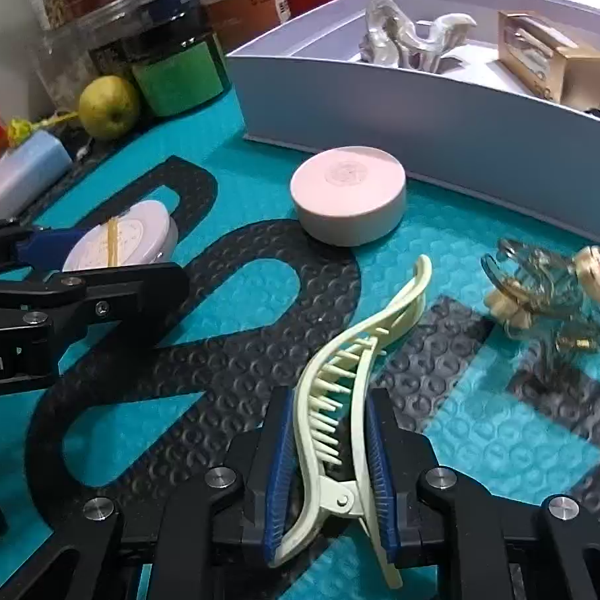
If the robot must leave behind whichever item appears nearer the bottom of the photo, which of the cream hair clip or the round pink-topped jar does it take? the round pink-topped jar
Would a small pan to the right move the open white box near (438, 131) closer to the edge of the picture? no
